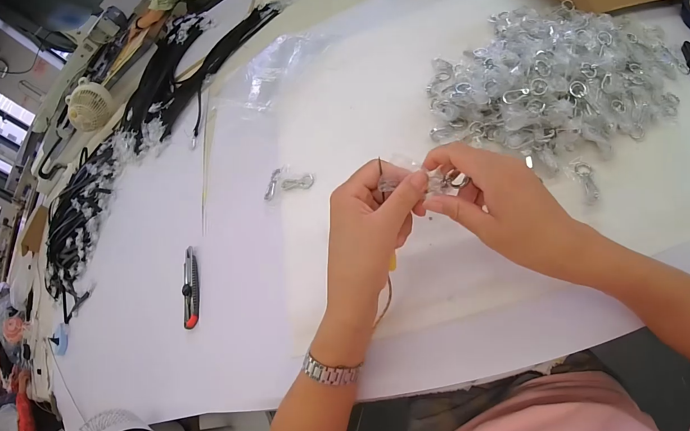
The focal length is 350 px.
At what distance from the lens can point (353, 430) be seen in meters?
1.023

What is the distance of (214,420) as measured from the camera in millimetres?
787

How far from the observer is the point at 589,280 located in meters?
0.235

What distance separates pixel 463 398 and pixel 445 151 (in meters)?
0.378

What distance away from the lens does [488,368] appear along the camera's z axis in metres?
0.313

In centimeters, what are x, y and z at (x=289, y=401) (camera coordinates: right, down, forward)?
(-6.7, 20.3, 34.0)

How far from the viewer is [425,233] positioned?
0.410 m

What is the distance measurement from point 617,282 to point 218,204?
625 mm

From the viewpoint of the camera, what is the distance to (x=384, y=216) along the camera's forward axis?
1.022 feet

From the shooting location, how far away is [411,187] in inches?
12.43

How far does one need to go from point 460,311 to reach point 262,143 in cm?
46.1

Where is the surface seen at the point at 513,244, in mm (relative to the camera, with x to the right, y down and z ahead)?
(135, 21, 253)

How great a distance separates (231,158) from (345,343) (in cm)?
47.6

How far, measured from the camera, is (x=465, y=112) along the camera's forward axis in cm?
42.9

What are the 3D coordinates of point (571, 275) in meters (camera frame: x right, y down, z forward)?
(0.186, 0.045, 0.237)

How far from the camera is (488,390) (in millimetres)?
444
